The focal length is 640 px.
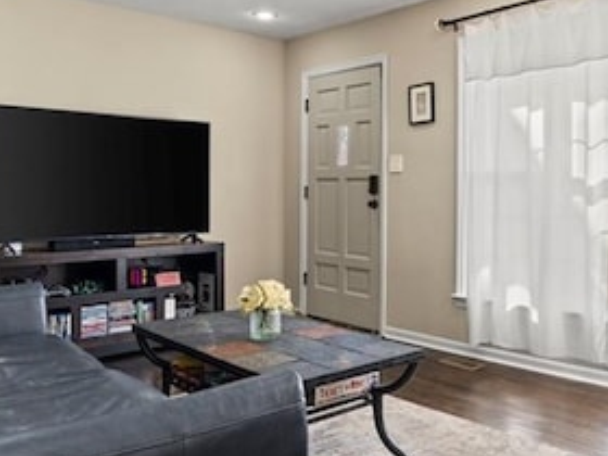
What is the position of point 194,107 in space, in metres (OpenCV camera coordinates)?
(-0.82, -0.95, 5.13)

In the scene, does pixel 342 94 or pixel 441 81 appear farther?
pixel 342 94

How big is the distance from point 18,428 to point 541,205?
2.76 meters

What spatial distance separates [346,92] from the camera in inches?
195

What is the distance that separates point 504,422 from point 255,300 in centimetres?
128

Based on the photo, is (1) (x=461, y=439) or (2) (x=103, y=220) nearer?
(1) (x=461, y=439)

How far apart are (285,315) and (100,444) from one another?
6.01 feet

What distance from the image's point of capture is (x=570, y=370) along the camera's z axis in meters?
3.48

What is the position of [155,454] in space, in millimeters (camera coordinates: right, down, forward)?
(-266, 421, 1271)

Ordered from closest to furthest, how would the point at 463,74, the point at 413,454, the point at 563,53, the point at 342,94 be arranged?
1. the point at 413,454
2. the point at 563,53
3. the point at 463,74
4. the point at 342,94

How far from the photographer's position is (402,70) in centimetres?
445

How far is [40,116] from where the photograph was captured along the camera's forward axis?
13.9 feet

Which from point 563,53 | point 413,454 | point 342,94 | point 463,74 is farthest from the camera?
point 342,94

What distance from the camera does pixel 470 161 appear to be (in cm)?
396

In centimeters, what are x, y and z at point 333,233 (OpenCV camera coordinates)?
(26, 4, 515)

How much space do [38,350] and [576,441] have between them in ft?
7.21

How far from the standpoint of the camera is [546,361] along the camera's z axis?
3.61 meters

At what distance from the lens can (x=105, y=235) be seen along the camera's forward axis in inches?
175

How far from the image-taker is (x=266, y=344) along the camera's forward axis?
8.36 ft

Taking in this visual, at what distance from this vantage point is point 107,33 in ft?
15.5

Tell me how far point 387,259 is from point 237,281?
1.40 m

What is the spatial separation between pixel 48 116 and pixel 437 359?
2879 mm

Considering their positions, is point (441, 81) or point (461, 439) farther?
point (441, 81)
